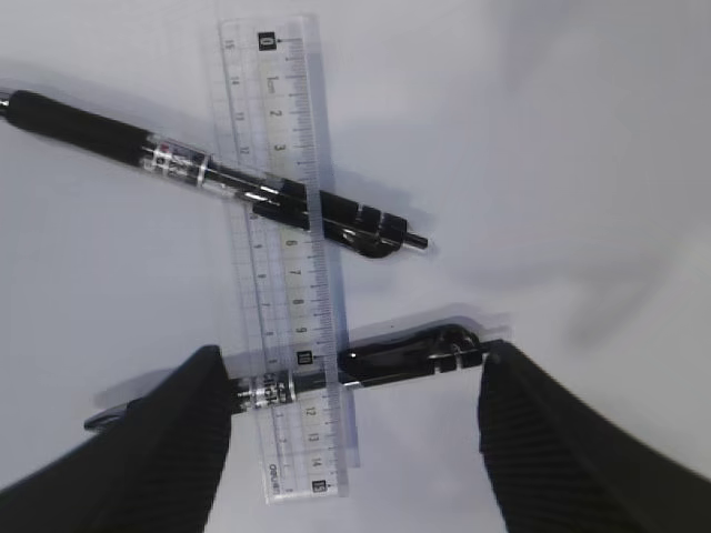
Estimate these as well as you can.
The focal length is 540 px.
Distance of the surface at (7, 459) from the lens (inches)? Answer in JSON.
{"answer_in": 7.7}
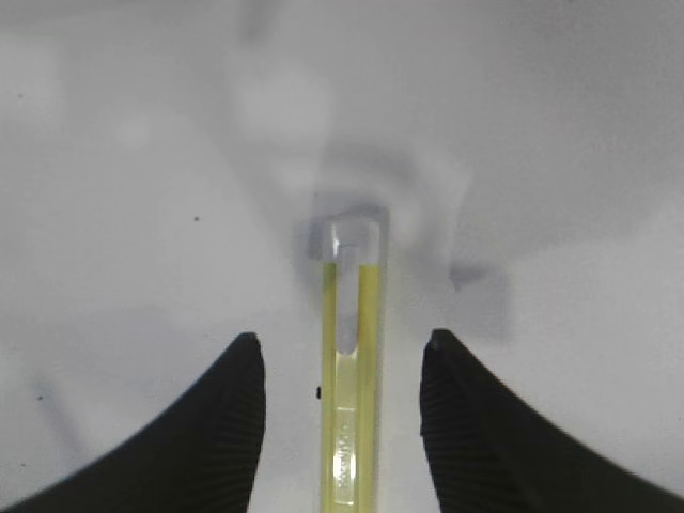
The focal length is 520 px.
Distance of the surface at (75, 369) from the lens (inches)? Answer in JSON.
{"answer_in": 6.9}
